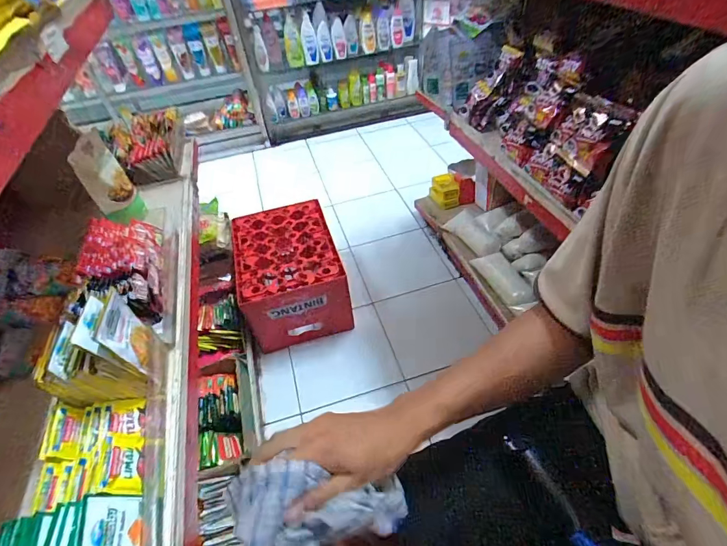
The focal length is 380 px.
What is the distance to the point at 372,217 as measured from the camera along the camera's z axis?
4.901 feet

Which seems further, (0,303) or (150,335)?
(0,303)

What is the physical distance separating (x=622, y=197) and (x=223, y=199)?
2122 mm

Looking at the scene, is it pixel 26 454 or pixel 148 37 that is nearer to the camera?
pixel 26 454

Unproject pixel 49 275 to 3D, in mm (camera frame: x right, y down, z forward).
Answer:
(-573, 4, 695)

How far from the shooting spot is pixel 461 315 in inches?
53.04

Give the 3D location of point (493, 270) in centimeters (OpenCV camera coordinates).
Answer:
(39.2, -0.9, 114.7)

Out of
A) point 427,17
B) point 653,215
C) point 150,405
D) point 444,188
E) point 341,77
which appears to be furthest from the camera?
point 341,77

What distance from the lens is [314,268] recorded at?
1.09 m

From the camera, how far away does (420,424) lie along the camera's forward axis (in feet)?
1.20

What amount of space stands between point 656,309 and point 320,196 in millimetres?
2159

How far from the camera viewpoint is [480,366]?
16.13 inches

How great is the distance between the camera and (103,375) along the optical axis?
1.564ft

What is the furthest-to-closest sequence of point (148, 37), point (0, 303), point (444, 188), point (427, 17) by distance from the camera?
point (427, 17), point (148, 37), point (444, 188), point (0, 303)

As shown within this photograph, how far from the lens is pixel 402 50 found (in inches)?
77.17

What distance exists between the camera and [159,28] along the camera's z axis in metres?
1.63

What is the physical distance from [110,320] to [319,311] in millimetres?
653

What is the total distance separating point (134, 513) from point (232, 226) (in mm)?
891

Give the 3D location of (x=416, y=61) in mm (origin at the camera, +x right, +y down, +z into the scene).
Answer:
(258, -1029, 1858)

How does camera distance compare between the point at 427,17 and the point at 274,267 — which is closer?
the point at 274,267

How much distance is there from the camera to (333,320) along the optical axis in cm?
115.6

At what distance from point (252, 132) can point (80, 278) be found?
1.51m

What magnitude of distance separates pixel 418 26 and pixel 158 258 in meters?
1.81
